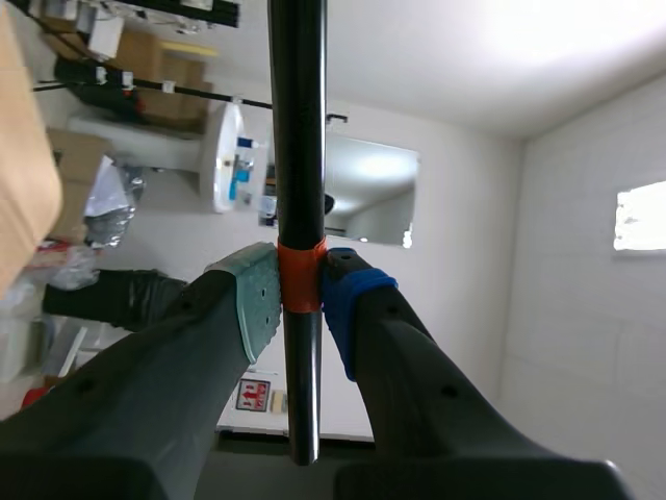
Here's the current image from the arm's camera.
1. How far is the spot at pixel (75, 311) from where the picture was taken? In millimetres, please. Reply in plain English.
The range from the camera to the spot at pixel (75, 311) is 1930 mm.
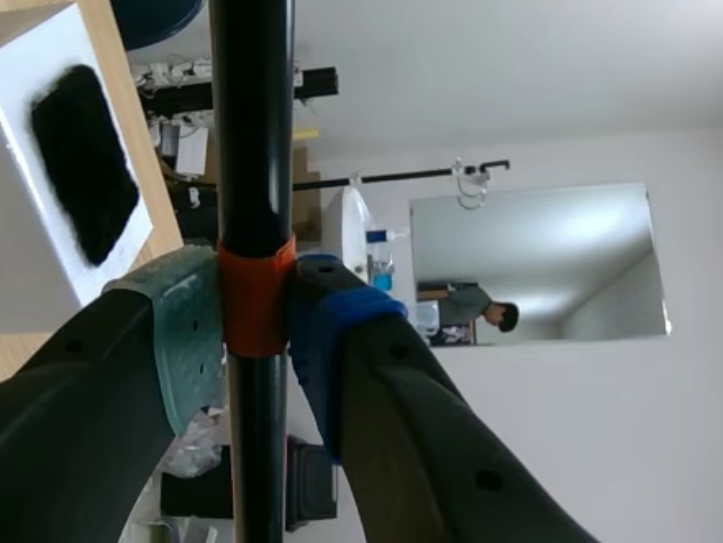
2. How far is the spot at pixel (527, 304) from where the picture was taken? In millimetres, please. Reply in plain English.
The range from the camera to the spot at pixel (527, 304) is 2585 mm.
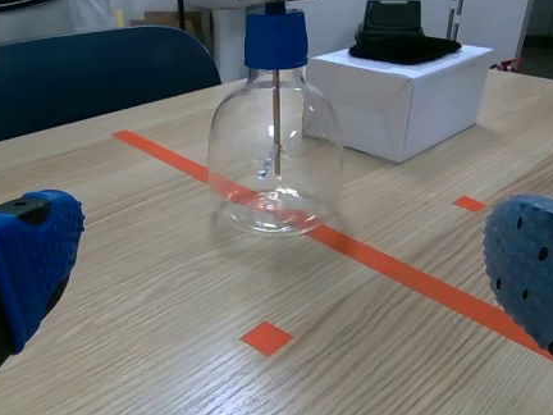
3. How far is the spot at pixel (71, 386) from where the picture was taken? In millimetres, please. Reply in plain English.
The range from the camera to the spot at pixel (71, 386) is 225 mm.
